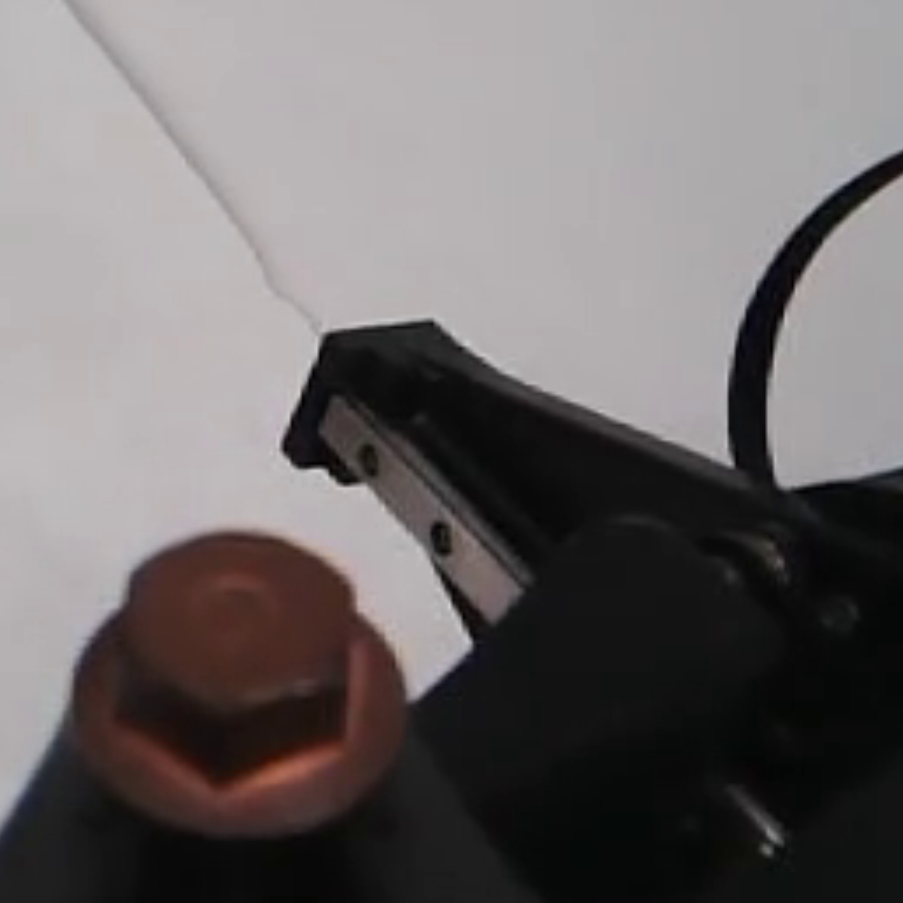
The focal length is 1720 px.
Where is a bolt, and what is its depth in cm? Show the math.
Pixel: (239, 680)
Opposite edges: (165, 820), (331, 565)
Span in pixels = sqrt((331 - 165)**2 + (820 - 565)**2) = 304 px
Actual span ~ 1.7 cm
Depth = focal length * actual span / span in pixels = 1720 * 1.7 / 304 = 9.6 cm
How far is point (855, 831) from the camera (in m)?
0.149
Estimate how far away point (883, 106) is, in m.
0.642
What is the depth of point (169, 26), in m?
0.773
